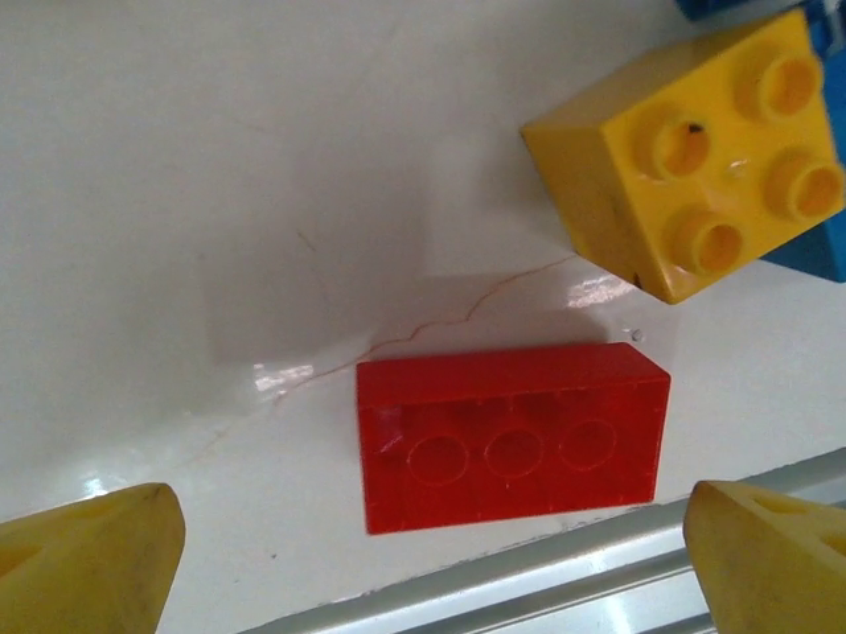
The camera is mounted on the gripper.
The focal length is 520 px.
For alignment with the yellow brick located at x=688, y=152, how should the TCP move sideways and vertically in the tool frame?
right 1.4 inches, up 2.4 inches
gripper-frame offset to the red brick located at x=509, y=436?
right 0.6 inches, up 0.1 inches, forward 0.7 inches
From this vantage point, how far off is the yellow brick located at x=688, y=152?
around 2.9 inches
